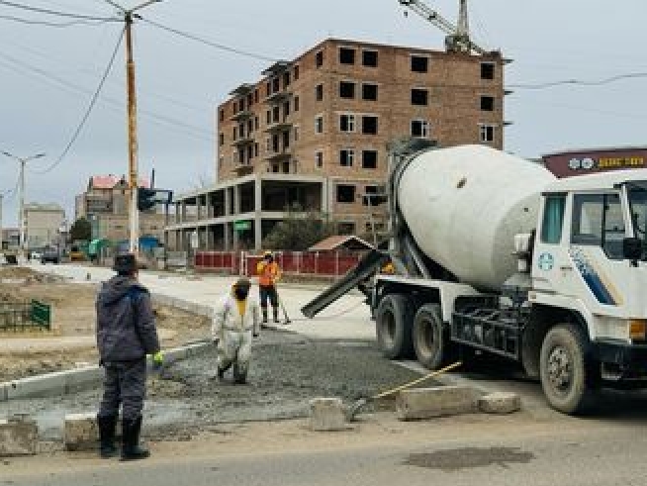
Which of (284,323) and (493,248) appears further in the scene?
(284,323)

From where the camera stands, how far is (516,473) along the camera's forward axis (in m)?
6.84

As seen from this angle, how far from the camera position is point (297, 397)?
10.8 meters

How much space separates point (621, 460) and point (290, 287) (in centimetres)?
3292

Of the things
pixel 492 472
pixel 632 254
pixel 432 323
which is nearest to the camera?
pixel 492 472

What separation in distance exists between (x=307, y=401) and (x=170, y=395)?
1.81 metres

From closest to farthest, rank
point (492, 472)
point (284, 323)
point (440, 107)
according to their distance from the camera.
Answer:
1. point (492, 472)
2. point (284, 323)
3. point (440, 107)

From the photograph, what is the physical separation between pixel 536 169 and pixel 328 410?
16.4 ft

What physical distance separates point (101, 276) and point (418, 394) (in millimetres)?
47405

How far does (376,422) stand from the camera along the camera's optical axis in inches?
368

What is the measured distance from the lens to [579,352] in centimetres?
908

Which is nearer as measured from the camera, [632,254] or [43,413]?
[632,254]

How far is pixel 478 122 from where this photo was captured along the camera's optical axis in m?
77.8

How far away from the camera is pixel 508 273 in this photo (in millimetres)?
11324

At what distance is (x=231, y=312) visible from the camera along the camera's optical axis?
37.8ft

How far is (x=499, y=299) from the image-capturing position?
1145 cm

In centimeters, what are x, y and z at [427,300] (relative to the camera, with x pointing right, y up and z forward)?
(162, -89, 1325)

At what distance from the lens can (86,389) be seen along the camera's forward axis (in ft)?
37.3

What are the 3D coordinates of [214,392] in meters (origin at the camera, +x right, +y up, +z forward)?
(-1.40, -1.92, 11.10)

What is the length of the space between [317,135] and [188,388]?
6428 centimetres

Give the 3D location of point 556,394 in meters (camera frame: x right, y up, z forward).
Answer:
(2.60, -1.68, 9.53)

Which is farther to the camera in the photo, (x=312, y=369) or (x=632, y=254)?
(x=312, y=369)

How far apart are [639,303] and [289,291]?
28125 mm
